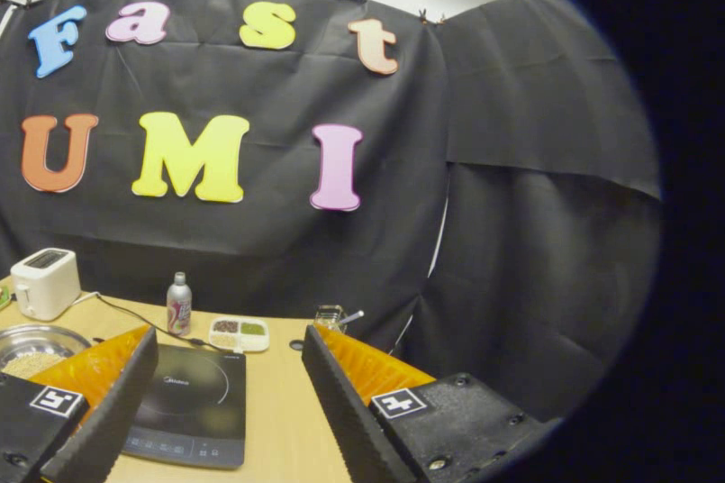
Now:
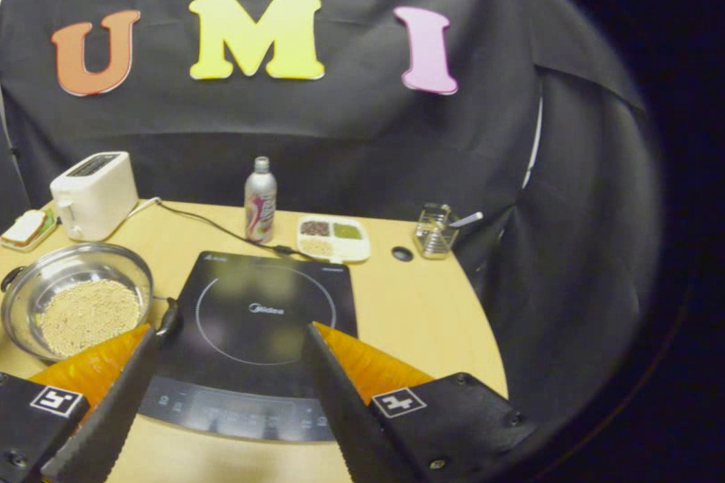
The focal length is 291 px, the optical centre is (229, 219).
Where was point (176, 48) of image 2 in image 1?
[123, 161]
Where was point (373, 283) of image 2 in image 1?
[266, 369]
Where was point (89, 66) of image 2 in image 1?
[49, 163]
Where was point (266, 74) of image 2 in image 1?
[194, 195]
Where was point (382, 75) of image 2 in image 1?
[292, 197]
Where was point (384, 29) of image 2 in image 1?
[300, 150]
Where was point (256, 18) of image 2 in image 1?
[192, 140]
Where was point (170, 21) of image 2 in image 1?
[121, 132]
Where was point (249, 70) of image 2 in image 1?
[180, 191]
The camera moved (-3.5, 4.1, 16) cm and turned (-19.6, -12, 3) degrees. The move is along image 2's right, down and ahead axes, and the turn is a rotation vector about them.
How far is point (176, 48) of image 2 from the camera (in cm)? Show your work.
Match in image 1: (123, 161)
Lens distortion: too large to triangulate
Estimated depth ≈ 65.0 cm
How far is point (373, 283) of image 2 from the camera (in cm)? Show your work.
Match in image 1: (266, 369)
Lens distortion: too large to triangulate
Estimated depth ≈ 47.2 cm
